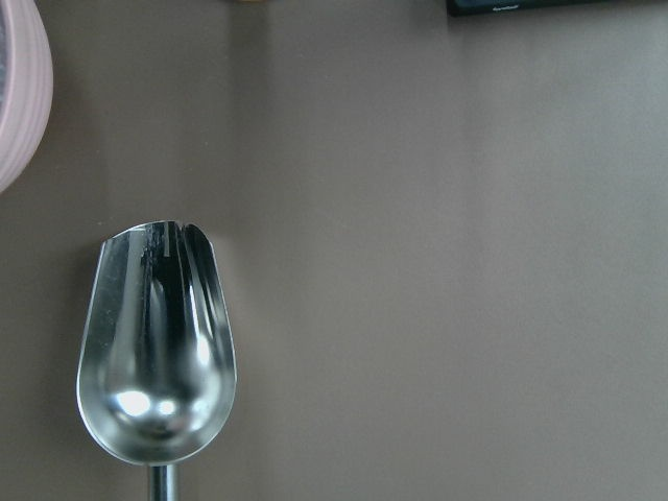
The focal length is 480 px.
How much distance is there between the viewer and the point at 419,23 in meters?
0.309

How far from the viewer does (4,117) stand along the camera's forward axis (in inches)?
8.71

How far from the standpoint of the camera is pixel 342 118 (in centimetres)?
31.4

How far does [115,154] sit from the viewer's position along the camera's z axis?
315mm

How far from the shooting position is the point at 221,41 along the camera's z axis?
30.9cm

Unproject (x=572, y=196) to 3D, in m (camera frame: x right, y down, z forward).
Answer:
(0.157, -0.035, 0.320)

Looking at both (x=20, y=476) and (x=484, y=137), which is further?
(x=20, y=476)

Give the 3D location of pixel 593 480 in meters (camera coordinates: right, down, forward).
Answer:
(0.183, 0.165, 0.341)

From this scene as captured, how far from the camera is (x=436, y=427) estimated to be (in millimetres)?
336

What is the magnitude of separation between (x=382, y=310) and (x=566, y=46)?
8.23 inches

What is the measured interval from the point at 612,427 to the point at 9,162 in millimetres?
407

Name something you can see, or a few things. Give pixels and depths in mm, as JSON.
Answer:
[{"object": "steel scoop", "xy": [154, 356], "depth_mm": 300}]

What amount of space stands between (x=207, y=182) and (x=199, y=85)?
0.204ft

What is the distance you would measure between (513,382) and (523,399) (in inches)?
0.56

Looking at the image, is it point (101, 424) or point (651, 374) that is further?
point (651, 374)

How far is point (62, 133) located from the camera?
1.029 ft

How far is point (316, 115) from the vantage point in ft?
1.030
